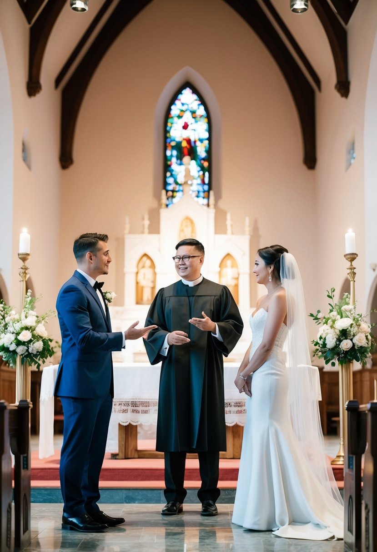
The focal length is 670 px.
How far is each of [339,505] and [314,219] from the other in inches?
290

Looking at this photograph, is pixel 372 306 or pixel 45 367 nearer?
pixel 45 367

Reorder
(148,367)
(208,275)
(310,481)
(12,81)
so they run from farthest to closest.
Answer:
1. (208,275)
2. (12,81)
3. (148,367)
4. (310,481)

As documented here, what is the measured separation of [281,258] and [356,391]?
19.8 feet

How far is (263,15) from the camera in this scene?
11.1 m

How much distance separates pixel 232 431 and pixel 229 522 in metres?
1.83

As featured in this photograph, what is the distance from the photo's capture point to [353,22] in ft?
29.6

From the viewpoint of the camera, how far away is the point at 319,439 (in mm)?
4258

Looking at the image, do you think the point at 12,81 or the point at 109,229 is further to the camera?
the point at 109,229

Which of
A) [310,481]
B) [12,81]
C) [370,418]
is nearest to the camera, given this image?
[370,418]

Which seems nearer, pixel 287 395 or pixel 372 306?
pixel 287 395

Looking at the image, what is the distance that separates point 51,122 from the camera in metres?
10.4

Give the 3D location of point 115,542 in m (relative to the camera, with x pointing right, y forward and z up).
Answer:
(-0.40, 3.71, -1.47)

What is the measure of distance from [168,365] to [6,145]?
4931 millimetres

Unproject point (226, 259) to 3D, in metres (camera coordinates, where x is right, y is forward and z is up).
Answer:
(0.58, 10.33, 0.25)

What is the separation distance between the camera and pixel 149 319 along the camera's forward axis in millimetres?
4715

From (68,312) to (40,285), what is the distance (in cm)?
585

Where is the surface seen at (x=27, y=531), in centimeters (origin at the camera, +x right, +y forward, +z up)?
(-90, 376, -143)

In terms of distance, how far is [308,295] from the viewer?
35.3 feet

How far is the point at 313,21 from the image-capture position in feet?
31.4

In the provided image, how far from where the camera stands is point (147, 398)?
5.82 meters

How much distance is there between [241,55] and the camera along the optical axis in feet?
37.1

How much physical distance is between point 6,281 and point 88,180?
132 inches
